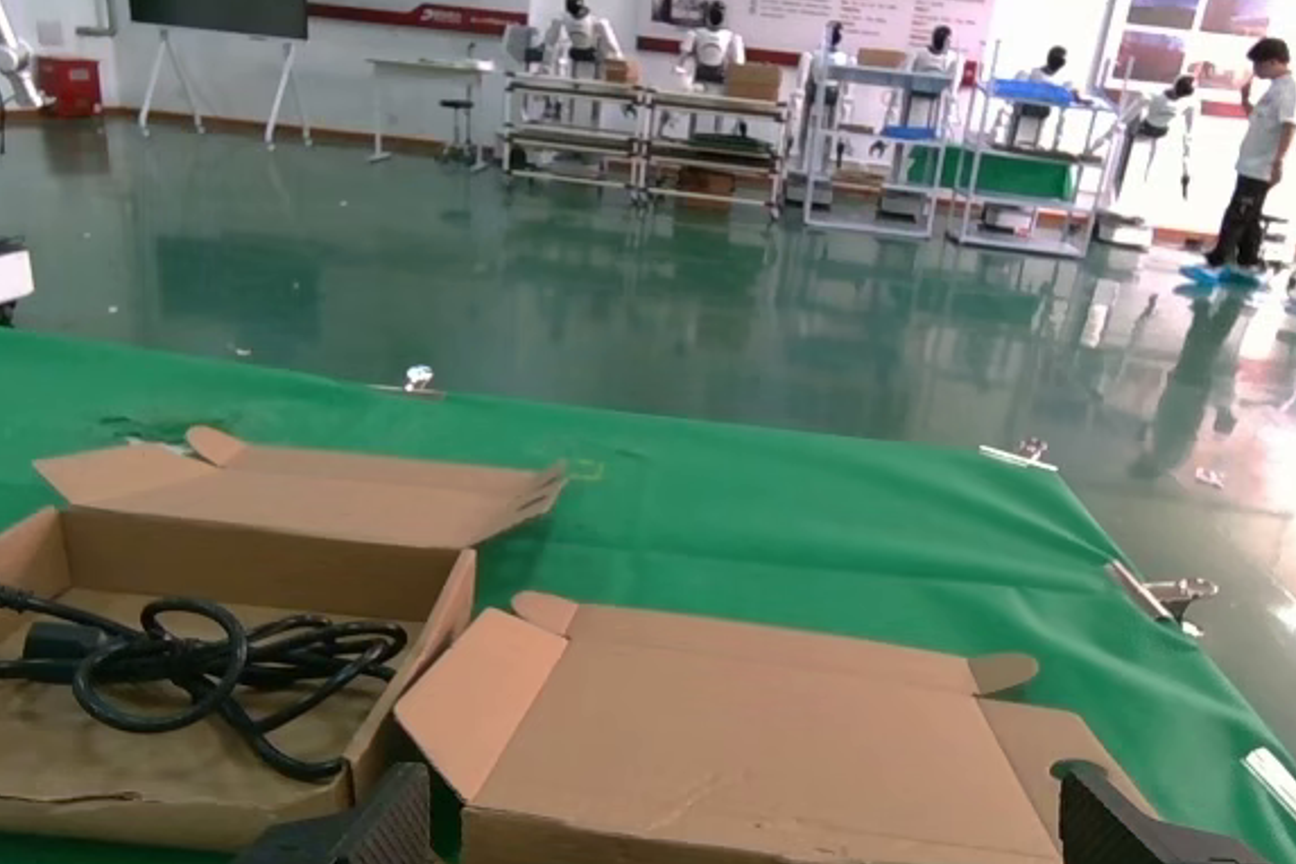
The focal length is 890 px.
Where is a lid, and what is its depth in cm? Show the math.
Pixel: (317, 494)
Edge pixels: (63, 459), (541, 514)
Size in the image = sqrt((541 - 63)^2 + (514 - 459)^2) = 481 px
Actual size ≈ 30.6 cm
Depth = focal length * actual size / size in the image = 890 * 30.6 / 481 = 56.6 cm
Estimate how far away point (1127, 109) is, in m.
5.59
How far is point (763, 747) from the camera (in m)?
0.40
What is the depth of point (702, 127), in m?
5.60
